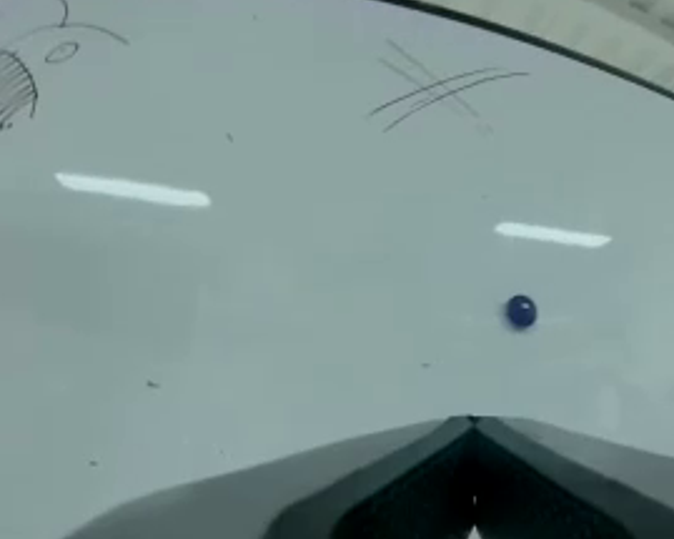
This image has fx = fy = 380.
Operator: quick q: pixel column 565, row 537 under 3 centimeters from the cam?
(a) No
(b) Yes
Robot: a
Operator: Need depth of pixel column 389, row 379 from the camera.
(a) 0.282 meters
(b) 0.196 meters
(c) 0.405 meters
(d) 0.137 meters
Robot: a
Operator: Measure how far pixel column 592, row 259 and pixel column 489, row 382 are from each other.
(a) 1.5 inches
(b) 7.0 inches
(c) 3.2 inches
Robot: b
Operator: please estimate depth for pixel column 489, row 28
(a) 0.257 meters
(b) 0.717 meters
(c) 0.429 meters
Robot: c
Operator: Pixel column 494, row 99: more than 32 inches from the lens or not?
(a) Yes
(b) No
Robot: b
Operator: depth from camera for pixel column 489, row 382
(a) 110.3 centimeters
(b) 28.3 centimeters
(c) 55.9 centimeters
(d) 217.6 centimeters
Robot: b
